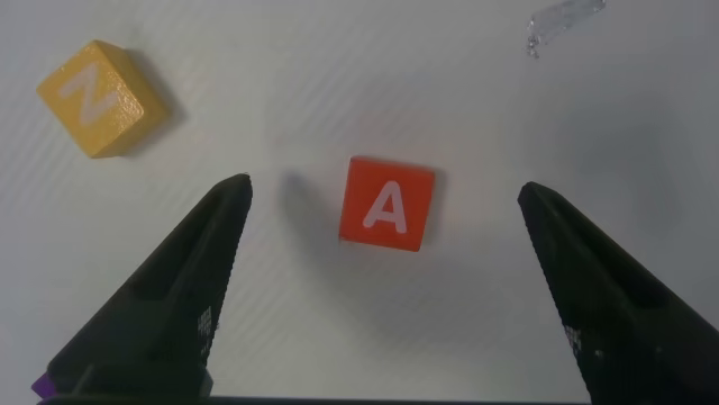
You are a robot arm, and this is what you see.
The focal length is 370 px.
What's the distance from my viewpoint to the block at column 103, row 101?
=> The block at column 103, row 101 sits about 13 centimeters away.
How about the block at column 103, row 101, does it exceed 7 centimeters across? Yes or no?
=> No.
